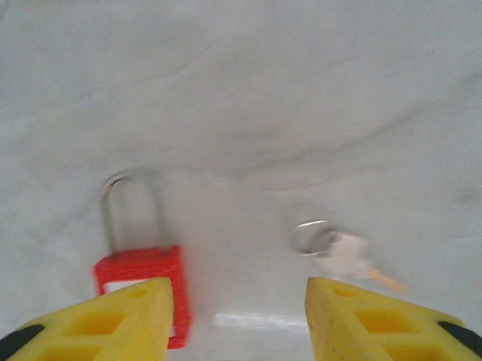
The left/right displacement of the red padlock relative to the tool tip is 5.1 cm to the left.
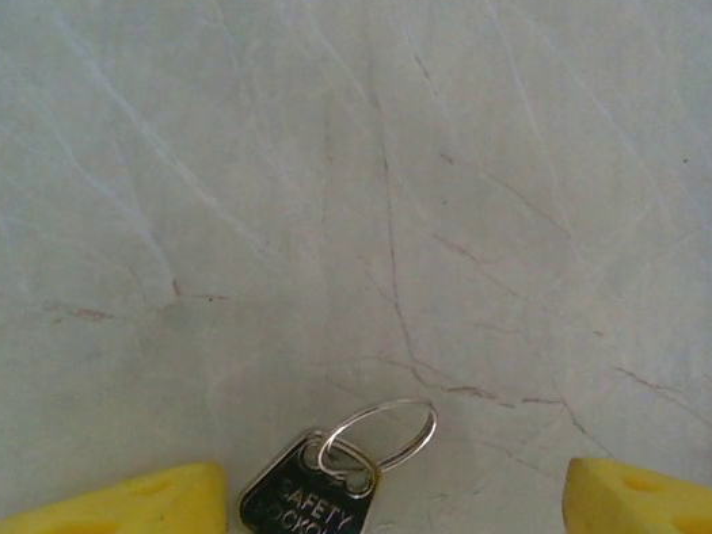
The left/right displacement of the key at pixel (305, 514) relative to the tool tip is 1.6 cm to the left.
